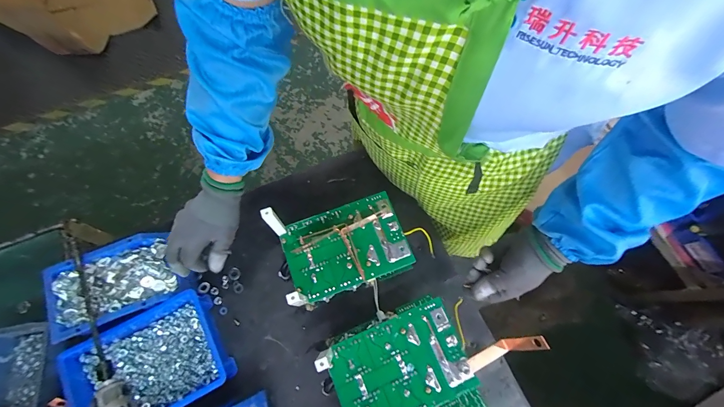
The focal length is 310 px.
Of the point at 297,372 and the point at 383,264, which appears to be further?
the point at 297,372

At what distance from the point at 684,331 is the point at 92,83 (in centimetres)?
268.3

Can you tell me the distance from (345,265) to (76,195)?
1457mm

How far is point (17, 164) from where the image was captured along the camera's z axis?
1.314 metres

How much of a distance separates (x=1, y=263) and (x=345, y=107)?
124.8 cm

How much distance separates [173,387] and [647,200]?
2.133 feet

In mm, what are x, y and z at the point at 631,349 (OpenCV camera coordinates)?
(996, 539, 1148)

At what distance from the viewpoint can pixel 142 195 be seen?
4.307 feet

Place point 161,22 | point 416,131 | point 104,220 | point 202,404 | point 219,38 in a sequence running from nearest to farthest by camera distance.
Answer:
point 416,131 < point 219,38 < point 202,404 < point 104,220 < point 161,22

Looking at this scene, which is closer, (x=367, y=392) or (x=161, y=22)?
(x=367, y=392)

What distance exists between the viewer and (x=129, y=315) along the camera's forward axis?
452 millimetres

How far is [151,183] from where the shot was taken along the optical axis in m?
1.341

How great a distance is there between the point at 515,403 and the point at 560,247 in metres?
0.276

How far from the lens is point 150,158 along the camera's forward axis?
1.360 meters

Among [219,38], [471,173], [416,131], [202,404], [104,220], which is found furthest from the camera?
[104,220]

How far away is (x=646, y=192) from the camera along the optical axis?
1.038ft

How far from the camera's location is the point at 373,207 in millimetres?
451

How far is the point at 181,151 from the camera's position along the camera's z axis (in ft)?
4.584

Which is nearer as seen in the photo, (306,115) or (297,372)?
(297,372)

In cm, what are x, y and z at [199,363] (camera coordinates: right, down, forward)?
(-24.6, 24.2, 47.1)

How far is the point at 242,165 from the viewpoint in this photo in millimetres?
412

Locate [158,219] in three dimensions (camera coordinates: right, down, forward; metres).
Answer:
(-0.830, 0.064, 1.270)

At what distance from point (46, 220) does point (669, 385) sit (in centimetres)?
237.1
